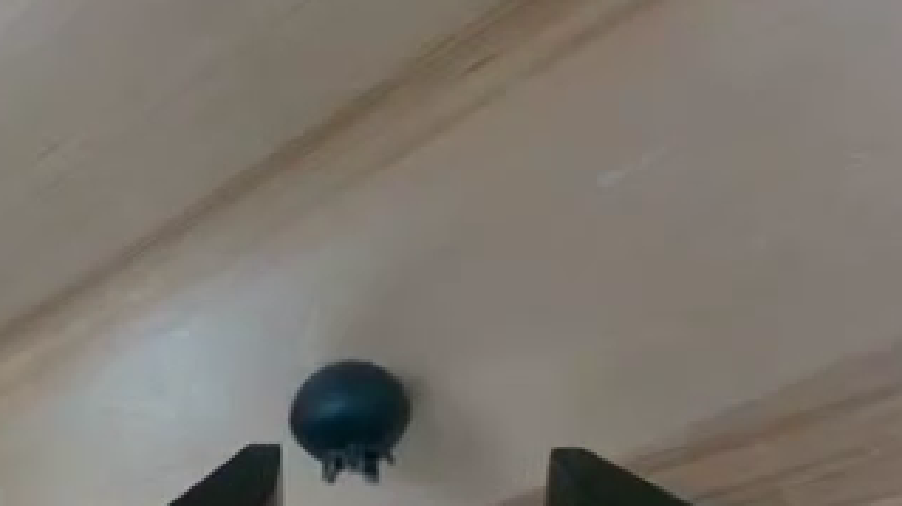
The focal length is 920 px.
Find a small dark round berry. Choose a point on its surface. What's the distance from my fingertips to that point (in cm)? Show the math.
Where the fingertips would meet: at (418, 486), depth: about 11.0 cm
Small dark round berry: at (349, 408), depth: about 12.2 cm
Ahead = object depth - fingertip depth = 12.2 - 11.0 = 1.2 cm
Right of the fingertips: about -0.8 cm
Down from the fingertips: about -0.8 cm
Total distance = sqrt(ahead^2 + right^2 + down^2) = sqrt(1.2^2 + (-0.8)^2 + (-0.8)^2) = 1.6 cm
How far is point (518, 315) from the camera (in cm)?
14.2
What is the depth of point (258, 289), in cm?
14.7
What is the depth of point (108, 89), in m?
0.138
